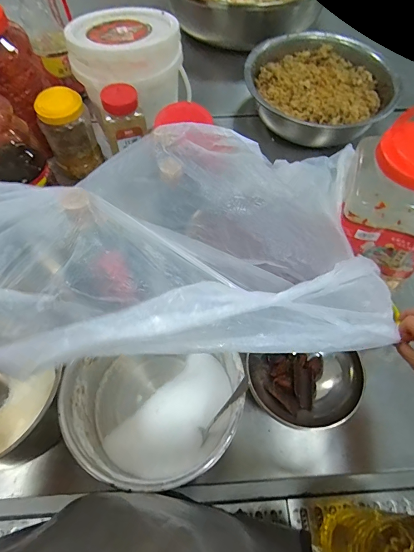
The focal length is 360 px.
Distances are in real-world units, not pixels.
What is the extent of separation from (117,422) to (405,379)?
0.474 metres

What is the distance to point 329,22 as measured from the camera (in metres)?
1.063

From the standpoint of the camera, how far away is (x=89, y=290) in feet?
1.261

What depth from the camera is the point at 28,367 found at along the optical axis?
33.8 centimetres

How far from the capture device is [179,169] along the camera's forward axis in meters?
0.493

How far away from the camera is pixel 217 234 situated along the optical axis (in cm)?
48.8

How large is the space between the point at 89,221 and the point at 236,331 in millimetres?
204

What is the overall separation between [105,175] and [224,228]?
24.1 centimetres

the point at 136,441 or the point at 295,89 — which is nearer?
the point at 136,441

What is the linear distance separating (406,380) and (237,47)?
987mm

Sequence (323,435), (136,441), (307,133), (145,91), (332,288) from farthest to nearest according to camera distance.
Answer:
(307,133)
(145,91)
(323,435)
(136,441)
(332,288)

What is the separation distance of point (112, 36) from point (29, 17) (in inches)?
10.97

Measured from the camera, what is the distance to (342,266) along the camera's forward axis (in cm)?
48.1

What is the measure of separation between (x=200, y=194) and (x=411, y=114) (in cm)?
30.6

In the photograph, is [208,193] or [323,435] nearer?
[208,193]

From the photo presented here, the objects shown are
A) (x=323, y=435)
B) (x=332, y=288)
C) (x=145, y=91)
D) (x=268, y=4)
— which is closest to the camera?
(x=332, y=288)

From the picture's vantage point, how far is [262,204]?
0.480m

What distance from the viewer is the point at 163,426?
0.532 m

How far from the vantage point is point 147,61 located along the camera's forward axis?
2.203 ft

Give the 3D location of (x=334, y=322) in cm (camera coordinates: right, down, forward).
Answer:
(15.6, 5.6, 43.9)

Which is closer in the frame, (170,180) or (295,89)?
(170,180)

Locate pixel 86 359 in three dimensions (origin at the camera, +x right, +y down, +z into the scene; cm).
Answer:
(-17.4, 12.1, 51.8)

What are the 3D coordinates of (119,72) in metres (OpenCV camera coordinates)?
(-0.162, -0.376, 0.662)
